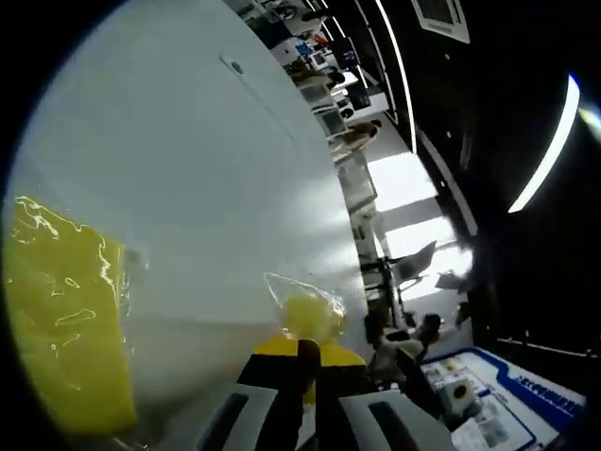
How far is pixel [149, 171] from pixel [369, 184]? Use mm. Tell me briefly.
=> The Euclidean distance from pixel [149, 171] to pixel [369, 184] measures 1443 mm.
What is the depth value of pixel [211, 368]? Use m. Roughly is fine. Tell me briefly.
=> The distance between the lens and pixel [211, 368] is 0.11 m.
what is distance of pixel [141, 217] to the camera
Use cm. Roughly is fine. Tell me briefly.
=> The estimated depth of pixel [141, 217] from the camera is 10 cm.
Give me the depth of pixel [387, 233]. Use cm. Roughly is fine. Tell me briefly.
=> Relative to the camera, pixel [387, 233] sits at a depth of 396 cm.
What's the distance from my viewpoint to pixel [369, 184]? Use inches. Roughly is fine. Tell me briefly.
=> Relative to the camera, pixel [369, 184] sits at a depth of 55 in.
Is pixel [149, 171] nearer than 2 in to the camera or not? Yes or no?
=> No.
